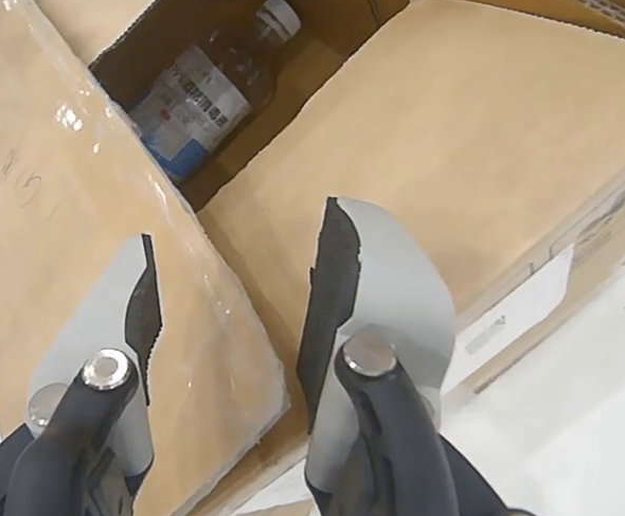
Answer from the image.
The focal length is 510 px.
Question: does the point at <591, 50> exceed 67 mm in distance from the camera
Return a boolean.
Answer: true

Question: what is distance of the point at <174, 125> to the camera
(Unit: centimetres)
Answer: Looks like 33.3 cm.

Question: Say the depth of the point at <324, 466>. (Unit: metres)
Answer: Somewhere near 0.088 m.

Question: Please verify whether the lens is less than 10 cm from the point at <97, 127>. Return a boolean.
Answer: false

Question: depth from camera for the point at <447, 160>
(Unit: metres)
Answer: About 0.154 m from the camera.

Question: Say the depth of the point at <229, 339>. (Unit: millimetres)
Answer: That's 137 mm.

